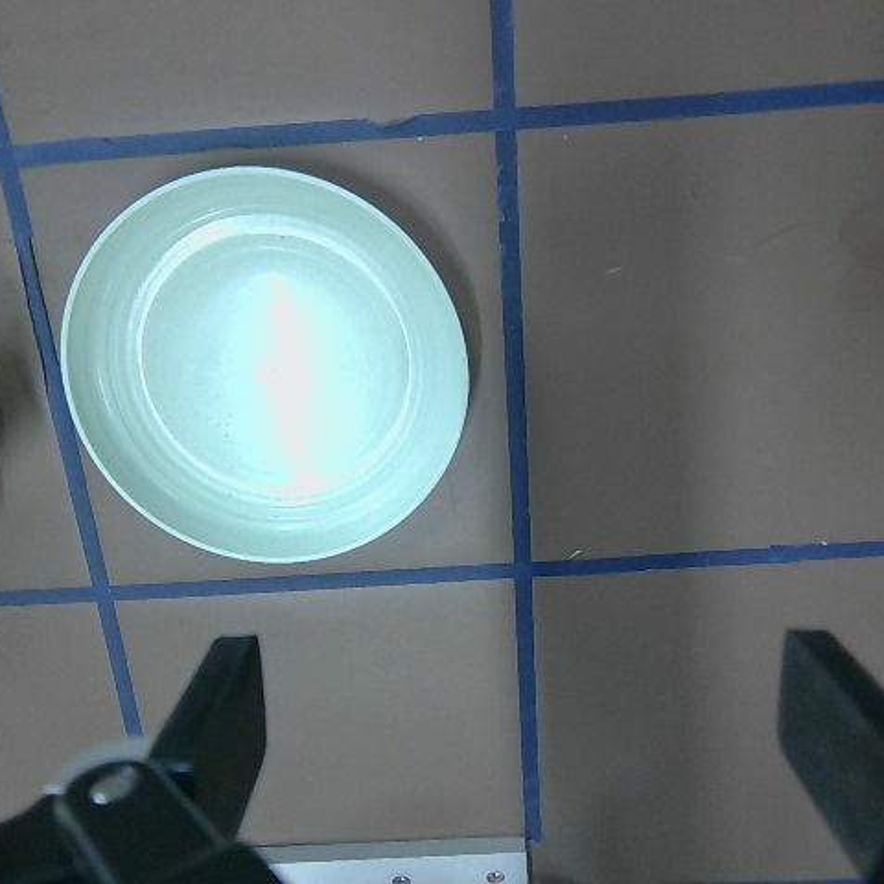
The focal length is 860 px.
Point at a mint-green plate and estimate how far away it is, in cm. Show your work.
Pixel: (266, 361)
Edges: (116, 217), (411, 512)
Size in pixels = sqrt((411 - 116)^2 + (512 - 217)^2) = 417 px
Real size: about 19.8 cm
Depth = focal length * real size / size in pixels = 860 * 19.8 / 417 = 40.8 cm
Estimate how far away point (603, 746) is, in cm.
52.3
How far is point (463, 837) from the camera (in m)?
0.547
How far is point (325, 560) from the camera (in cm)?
48.0
